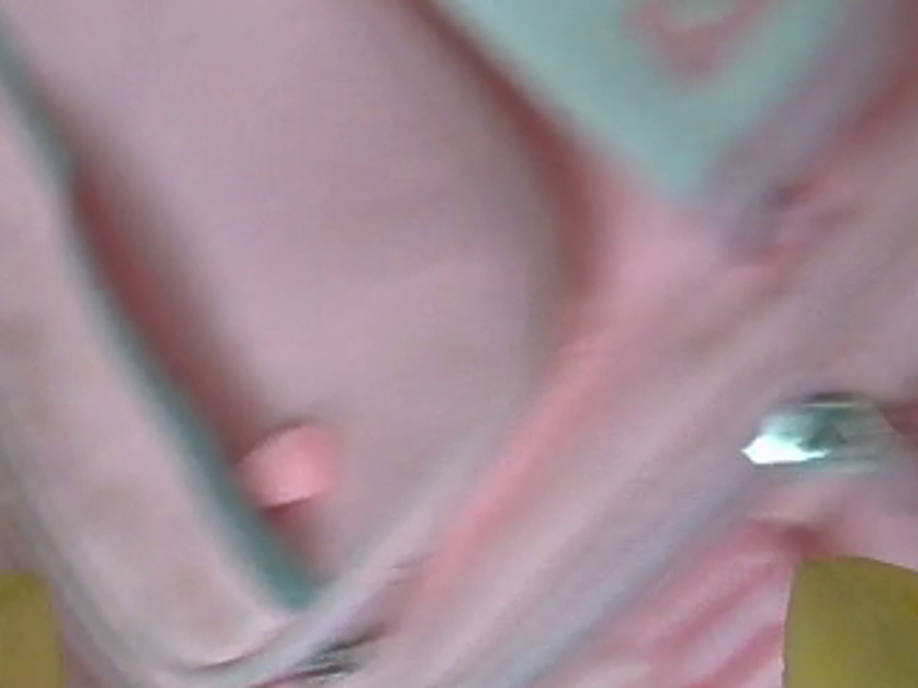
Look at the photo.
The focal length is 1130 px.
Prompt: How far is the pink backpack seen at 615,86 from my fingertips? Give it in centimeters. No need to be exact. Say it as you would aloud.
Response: twelve centimetres

